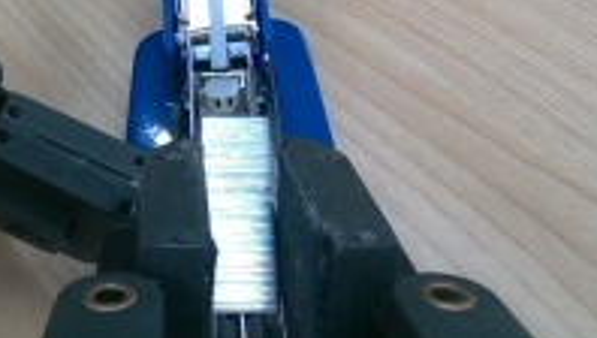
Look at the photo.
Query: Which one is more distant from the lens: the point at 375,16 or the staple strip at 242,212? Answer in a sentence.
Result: For the point at 375,16 versus the staple strip at 242,212, the deeper object is the point at 375,16.
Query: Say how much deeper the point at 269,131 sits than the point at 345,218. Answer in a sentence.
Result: Taking the point at 345,218 as the reference, the point at 269,131 is farther away by 2.2 centimeters.
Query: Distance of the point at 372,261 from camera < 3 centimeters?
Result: no
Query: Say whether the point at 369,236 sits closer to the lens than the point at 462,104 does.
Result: yes
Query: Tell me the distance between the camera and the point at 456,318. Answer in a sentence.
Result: The point at 456,318 lies at roughly 6.9 centimeters from the camera.
